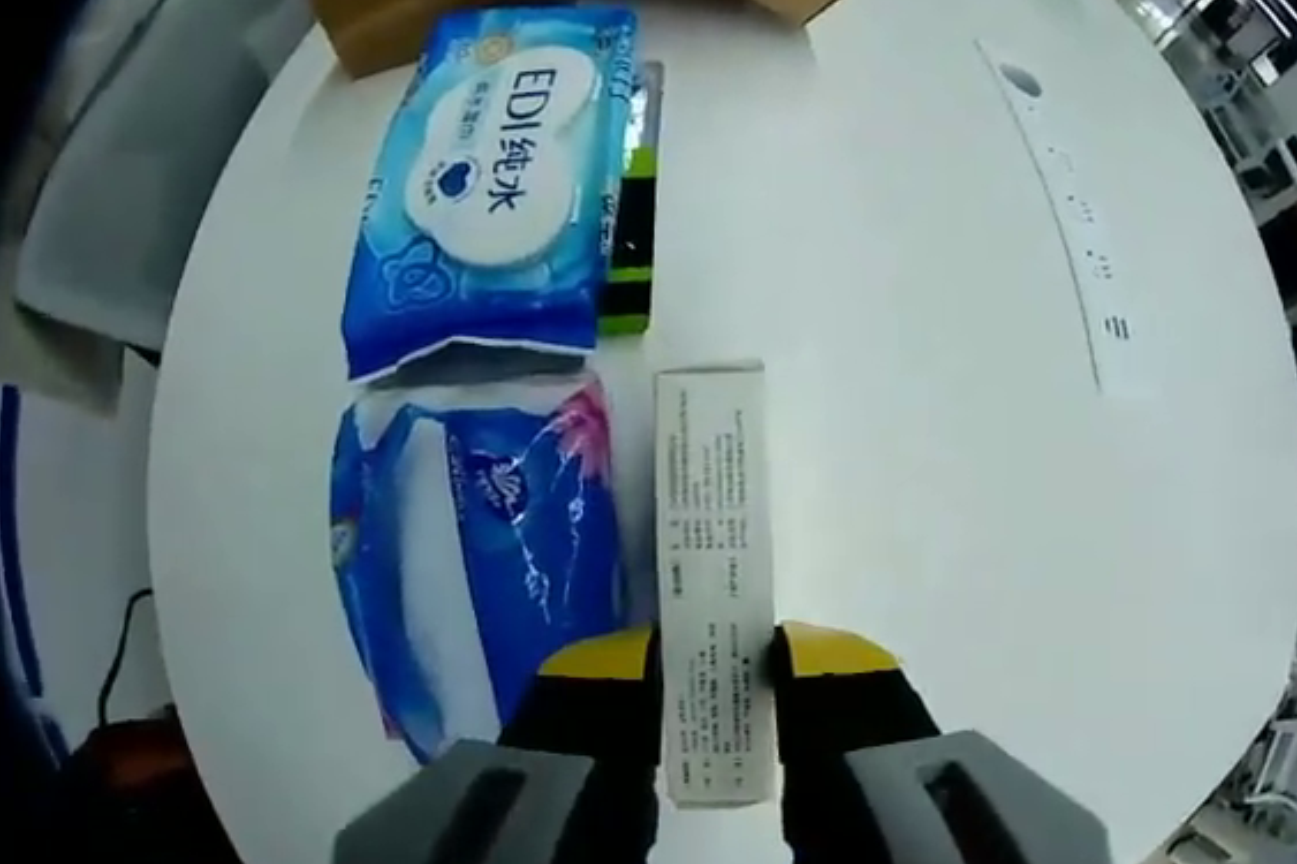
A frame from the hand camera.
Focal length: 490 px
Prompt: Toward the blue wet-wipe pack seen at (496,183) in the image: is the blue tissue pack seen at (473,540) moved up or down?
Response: up

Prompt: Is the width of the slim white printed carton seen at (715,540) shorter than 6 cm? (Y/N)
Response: Y

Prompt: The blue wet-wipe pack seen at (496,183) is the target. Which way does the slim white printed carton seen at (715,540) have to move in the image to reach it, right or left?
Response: left

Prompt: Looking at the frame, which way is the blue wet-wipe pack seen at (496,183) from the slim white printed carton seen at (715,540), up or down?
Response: up

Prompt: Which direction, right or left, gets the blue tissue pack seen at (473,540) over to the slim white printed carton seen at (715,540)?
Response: right

